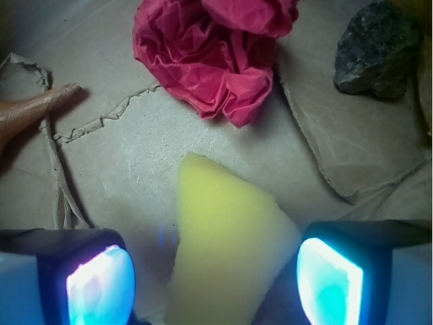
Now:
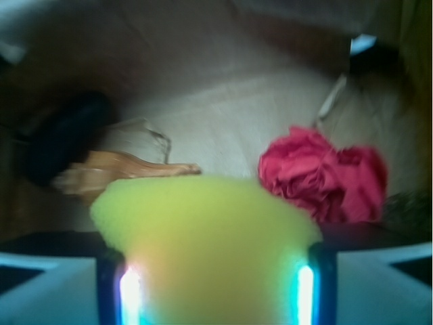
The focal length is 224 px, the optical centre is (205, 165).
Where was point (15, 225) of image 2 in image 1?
out of view
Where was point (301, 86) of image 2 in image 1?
out of view
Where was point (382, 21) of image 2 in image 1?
out of view
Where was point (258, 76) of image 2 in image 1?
out of view
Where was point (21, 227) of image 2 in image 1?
out of view
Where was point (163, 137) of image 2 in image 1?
[38, 67]
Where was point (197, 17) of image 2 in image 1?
out of view
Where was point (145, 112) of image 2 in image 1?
[23, 53]
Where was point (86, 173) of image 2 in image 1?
out of view
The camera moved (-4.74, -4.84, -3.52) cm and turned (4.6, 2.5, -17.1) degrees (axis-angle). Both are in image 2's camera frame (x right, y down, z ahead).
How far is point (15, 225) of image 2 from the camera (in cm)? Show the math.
In image 1: out of view, so can't triangulate
Depth by eye ≈ 13.6 cm
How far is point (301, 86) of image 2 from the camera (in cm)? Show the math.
In image 1: out of view, so can't triangulate
Depth by eye ≈ 15.7 cm
